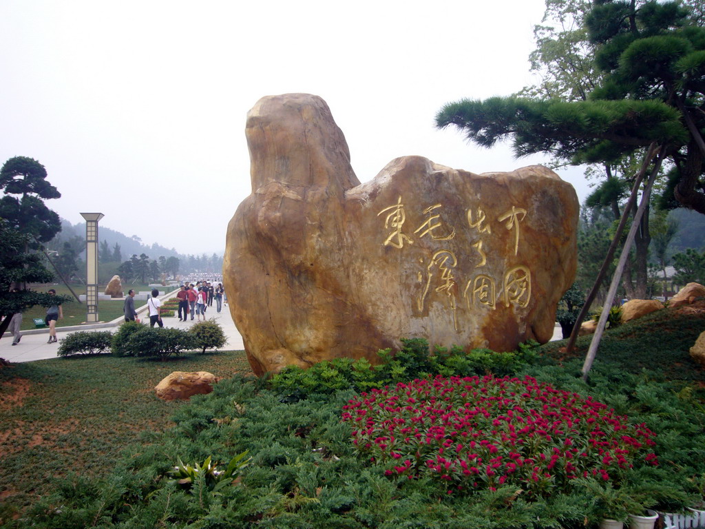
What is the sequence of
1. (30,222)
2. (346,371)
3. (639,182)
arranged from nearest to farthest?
(346,371)
(639,182)
(30,222)

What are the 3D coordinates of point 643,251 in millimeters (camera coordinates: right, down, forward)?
(6919, -303, 11734)

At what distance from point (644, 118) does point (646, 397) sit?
3171mm

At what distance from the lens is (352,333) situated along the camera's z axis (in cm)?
523

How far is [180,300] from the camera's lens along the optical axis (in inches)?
620

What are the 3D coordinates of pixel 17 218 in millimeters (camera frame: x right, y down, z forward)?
(-12316, -1709, 18141)

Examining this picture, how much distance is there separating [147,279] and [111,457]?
43980 millimetres

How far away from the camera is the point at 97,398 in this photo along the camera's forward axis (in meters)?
5.46

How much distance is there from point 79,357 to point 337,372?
5698 mm

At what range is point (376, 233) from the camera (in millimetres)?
5402

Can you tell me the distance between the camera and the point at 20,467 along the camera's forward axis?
371 centimetres

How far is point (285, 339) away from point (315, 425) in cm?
145

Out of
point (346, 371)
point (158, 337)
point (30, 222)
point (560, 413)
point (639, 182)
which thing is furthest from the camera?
point (30, 222)

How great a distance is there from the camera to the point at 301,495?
2812 mm

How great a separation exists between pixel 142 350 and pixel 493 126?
6057 millimetres

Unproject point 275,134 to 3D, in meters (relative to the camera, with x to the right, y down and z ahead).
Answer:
(-0.86, -1.44, 5.48)

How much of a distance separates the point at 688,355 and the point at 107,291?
94.3 ft

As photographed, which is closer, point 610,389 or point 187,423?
point 187,423

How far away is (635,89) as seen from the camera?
250 inches

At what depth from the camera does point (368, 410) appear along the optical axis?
3910 mm

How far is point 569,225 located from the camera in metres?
6.02

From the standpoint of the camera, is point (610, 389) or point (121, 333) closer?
point (610, 389)

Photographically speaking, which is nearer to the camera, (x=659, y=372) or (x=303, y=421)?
(x=303, y=421)
